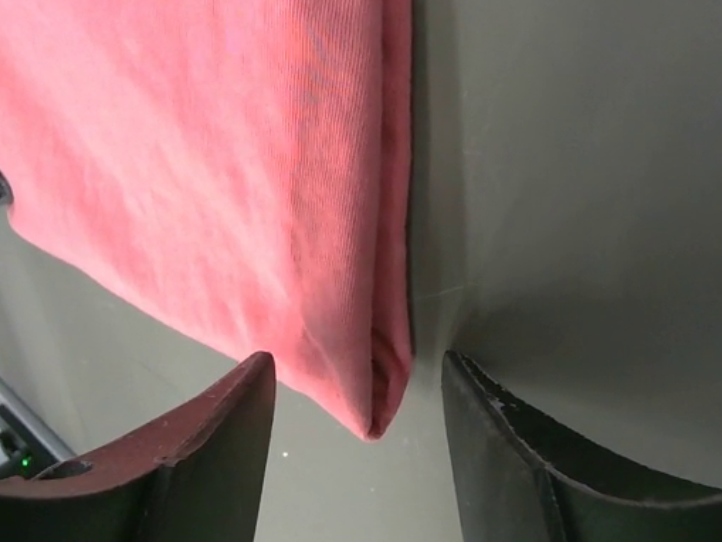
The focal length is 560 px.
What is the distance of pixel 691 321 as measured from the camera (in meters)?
0.106

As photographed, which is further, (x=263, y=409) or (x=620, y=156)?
(x=263, y=409)

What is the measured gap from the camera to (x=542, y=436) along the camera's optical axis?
0.279ft

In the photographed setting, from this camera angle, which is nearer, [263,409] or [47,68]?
[263,409]

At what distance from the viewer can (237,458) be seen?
98 mm

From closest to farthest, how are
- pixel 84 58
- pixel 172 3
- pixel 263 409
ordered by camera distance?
pixel 263 409, pixel 172 3, pixel 84 58

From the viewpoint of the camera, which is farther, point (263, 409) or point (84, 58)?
point (84, 58)

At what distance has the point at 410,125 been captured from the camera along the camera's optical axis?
13.0 cm

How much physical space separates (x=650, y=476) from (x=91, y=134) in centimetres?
22.0

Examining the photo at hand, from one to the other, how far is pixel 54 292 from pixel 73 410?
123mm

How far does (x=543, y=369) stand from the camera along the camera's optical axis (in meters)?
0.132

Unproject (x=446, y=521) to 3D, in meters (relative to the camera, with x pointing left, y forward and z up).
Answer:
(-0.028, 0.178, -0.085)

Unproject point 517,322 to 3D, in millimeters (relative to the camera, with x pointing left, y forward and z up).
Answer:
(-38, 132, -13)

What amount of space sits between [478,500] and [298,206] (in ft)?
0.277

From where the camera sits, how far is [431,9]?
0.385 ft

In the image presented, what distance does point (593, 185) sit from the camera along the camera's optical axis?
109mm

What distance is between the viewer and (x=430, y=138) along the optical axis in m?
0.129

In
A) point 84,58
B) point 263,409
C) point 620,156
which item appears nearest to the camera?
point 620,156

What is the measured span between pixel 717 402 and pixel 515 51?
0.082 m

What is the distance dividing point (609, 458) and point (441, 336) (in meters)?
0.074

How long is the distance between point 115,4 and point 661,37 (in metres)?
0.155

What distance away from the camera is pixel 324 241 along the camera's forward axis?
14.0 cm

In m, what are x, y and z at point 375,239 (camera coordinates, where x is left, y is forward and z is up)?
(-0.003, 0.138, 0.007)
